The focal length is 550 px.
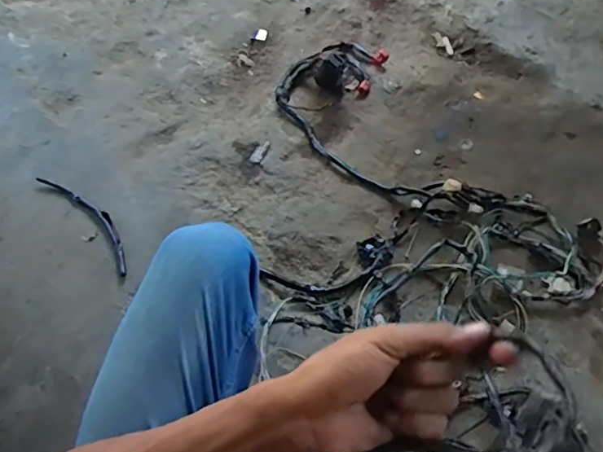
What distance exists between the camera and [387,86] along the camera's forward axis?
1.134 m

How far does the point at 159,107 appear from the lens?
111.4 cm

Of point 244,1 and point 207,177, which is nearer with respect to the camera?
point 207,177

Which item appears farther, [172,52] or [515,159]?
[172,52]

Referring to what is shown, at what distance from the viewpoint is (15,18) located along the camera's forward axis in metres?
1.260

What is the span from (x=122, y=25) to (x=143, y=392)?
957mm

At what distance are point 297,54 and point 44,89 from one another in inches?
21.26

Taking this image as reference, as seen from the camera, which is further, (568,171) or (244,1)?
(244,1)

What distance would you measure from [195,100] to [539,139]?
2.288ft

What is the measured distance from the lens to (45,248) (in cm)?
96.4

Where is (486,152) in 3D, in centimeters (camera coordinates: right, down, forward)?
(36.2, -14.4, 106.5)

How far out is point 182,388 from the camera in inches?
20.67

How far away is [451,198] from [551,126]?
286mm

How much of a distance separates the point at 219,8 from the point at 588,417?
109.8cm

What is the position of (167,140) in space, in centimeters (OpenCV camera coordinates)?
(-26.2, -16.8, 107.6)

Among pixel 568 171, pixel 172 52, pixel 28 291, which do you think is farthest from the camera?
pixel 172 52

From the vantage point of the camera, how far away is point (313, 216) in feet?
3.248

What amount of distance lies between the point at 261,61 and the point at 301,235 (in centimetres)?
44.3

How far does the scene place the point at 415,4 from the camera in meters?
1.239

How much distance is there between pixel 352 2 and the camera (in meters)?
1.253

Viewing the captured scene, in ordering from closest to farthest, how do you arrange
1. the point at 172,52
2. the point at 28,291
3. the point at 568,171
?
the point at 28,291 < the point at 568,171 < the point at 172,52

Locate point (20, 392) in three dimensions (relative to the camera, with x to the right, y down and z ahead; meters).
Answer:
(-0.437, 0.259, 0.856)

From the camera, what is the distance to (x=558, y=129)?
107.1 centimetres
